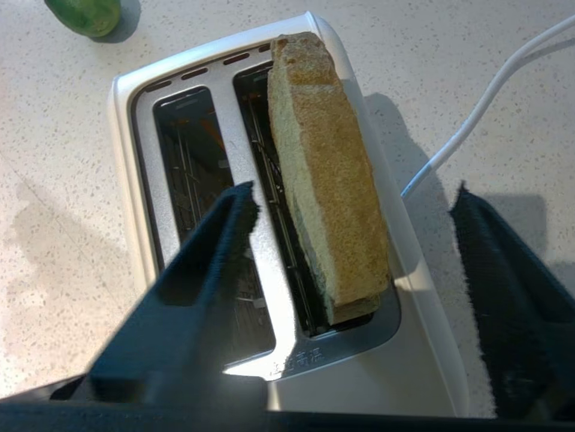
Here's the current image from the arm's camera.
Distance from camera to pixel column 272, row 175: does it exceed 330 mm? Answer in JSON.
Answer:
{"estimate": false}
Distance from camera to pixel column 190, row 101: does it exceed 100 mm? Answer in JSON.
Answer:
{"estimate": true}
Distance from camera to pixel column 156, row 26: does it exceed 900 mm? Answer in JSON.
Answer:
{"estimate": false}
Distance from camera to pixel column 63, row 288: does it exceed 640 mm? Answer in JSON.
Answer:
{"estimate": false}
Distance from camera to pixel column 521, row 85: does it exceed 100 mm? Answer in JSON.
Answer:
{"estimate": true}
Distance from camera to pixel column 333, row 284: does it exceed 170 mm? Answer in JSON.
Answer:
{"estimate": false}
